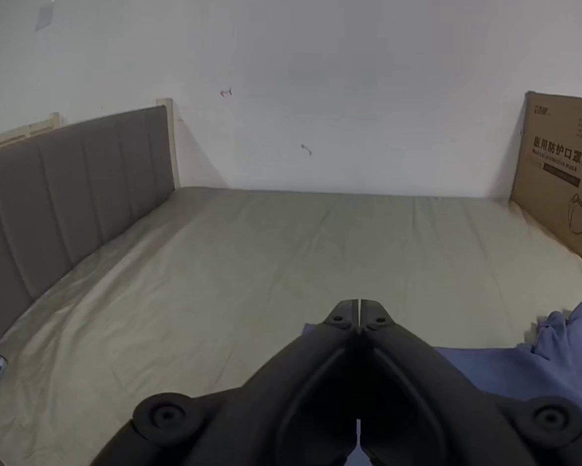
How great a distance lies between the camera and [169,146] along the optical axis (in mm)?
1100

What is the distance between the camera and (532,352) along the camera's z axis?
1.126ft

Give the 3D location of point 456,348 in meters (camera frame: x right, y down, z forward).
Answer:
(0.270, 0.215, 0.407)

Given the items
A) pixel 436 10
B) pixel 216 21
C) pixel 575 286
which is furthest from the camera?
pixel 216 21

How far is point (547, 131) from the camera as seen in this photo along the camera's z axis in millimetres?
683

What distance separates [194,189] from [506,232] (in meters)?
1.214

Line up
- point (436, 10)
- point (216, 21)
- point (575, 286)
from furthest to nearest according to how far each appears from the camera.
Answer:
point (216, 21)
point (436, 10)
point (575, 286)

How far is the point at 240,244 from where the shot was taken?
0.771m

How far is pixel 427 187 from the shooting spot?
3.454 ft

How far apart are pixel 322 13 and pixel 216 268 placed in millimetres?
925

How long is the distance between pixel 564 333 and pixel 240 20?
1351 mm

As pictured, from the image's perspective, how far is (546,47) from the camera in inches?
24.83

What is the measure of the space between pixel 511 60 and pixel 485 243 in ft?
2.569

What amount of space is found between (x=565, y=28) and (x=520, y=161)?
691mm

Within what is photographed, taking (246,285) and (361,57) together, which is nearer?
(246,285)

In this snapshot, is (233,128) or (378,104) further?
(233,128)

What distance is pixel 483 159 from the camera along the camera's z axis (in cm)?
94.9

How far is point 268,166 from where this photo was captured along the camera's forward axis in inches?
44.53

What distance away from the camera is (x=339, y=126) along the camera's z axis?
3.294 ft

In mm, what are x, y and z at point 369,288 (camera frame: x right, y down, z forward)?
(164, 123, 589)

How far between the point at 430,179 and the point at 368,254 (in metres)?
0.567

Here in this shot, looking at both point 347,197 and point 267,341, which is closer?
point 267,341

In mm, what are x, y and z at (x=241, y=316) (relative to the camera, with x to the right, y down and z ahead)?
(-101, 161, 539)
